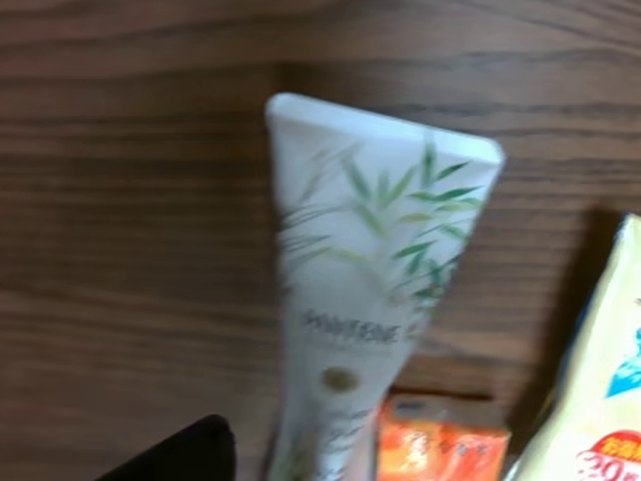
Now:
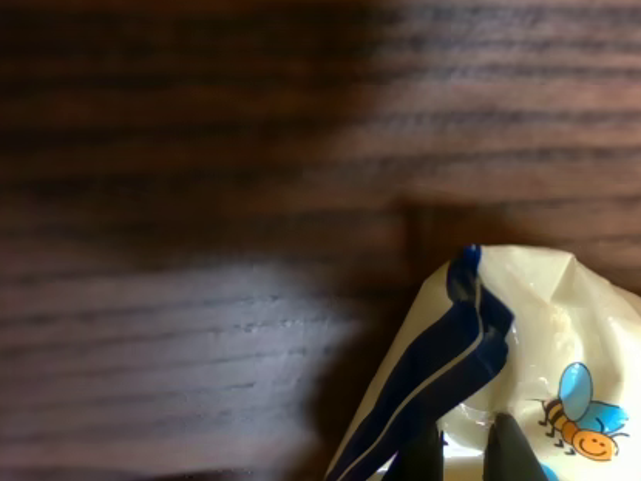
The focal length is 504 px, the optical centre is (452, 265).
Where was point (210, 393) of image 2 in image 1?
[508, 311]
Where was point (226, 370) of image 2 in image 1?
[518, 299]
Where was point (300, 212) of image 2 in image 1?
[566, 230]
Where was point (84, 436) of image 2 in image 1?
[453, 326]
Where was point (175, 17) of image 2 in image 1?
[547, 161]
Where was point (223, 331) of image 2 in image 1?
[523, 280]
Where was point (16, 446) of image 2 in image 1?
[428, 326]
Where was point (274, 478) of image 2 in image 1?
[517, 368]
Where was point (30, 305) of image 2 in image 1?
[463, 258]
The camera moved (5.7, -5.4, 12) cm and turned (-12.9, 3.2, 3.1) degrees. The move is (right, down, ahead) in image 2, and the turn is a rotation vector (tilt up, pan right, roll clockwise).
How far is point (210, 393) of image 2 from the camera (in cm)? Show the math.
In image 1: (508, 311)
Lens distortion: small
Corrected for the turn = (508, 311) rotated by (12.9, -3.2, -3.1) degrees = (479, 195)
Disparity in x = 479 - 210 = 269 px
Pixels from centre = 479 - 452 = 27 px
Depth = (focal length × move right - pixels from centre × move ahead) / disparity = (504 × 5.7 - 27 × 12) / 269 = (2872.8 - 324) / 269 = 2548.8 / 269 = 9.5 cm
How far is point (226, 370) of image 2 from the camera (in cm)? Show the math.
In image 1: (518, 299)
Lens distortion: small
Corrected for the turn = (518, 299) rotated by (12.9, -3.2, -3.1) degrees = (489, 182)
Disparity in x = 489 - 226 = 263 px
Pixels from centre = 489 - 452 = 37 px
Depth = (focal length × move right - pixels from centre × move ahead) / disparity = (504 × 5.7 - 37 × 12) / 263 = (2872.8 - 444) / 263 = 2428.8 / 263 = 9.2 cm
